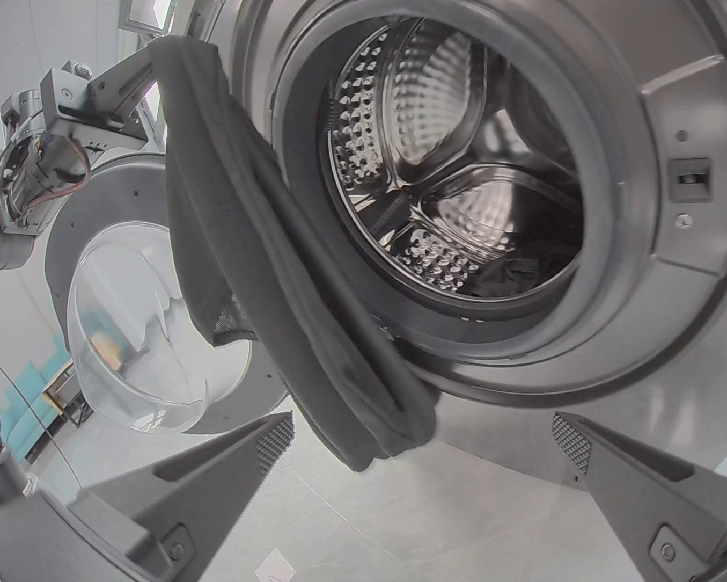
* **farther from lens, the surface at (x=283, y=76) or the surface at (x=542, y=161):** The surface at (x=542, y=161).
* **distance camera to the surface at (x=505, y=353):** 22.2 cm.
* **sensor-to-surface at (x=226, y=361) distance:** 39.6 cm.
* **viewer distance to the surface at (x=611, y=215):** 10.0 cm.
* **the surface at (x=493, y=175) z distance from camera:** 39.7 cm.
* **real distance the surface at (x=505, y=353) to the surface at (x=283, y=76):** 30.6 cm.
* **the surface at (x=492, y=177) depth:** 40.4 cm.
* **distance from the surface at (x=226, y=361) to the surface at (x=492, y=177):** 50.6 cm.
